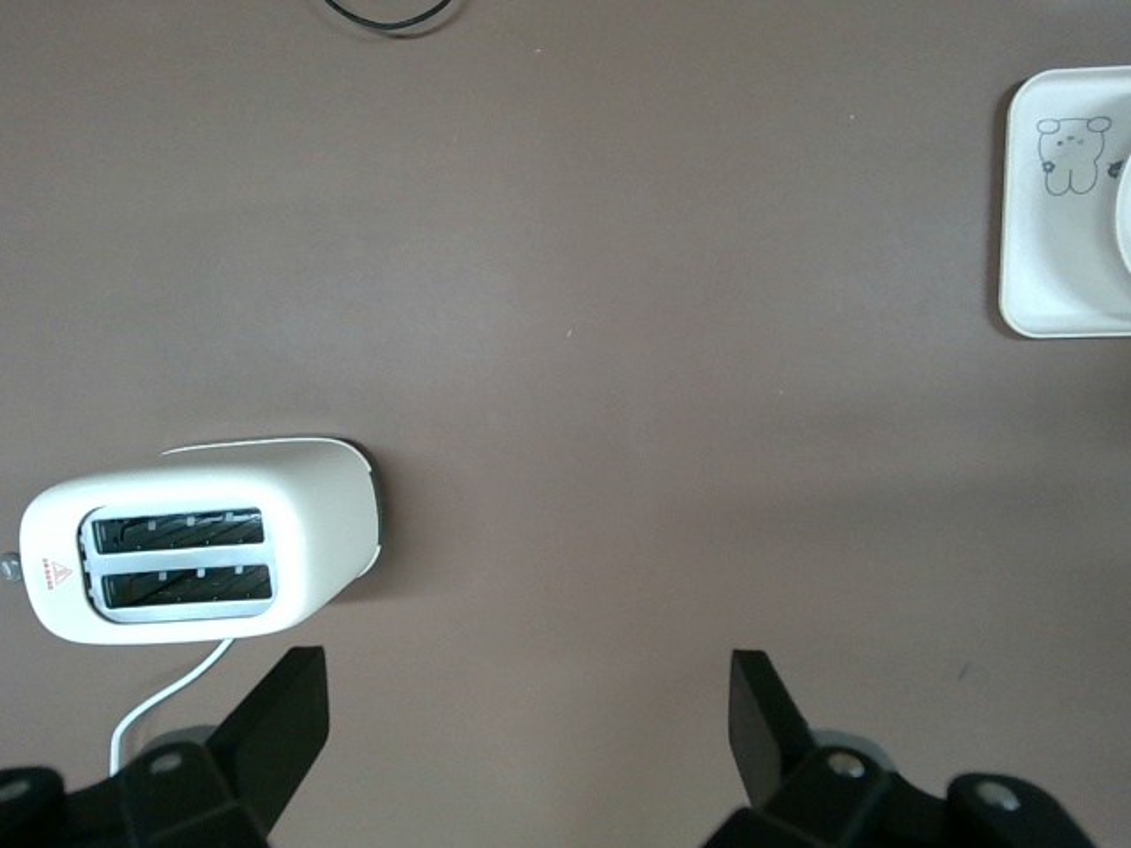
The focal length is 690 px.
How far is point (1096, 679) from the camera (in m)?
0.629
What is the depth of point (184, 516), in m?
0.524
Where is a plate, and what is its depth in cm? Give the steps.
Location: (1066, 211)
Edge pixels: (1065, 69), (1065, 336)
Apparent size = 336 − 69 = 267 px
Physical size ≈ 22.2 cm
Depth = focal length × physical size / apparent size = 690 × 22.2 / 267 = 57.4 cm
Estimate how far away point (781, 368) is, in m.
0.613
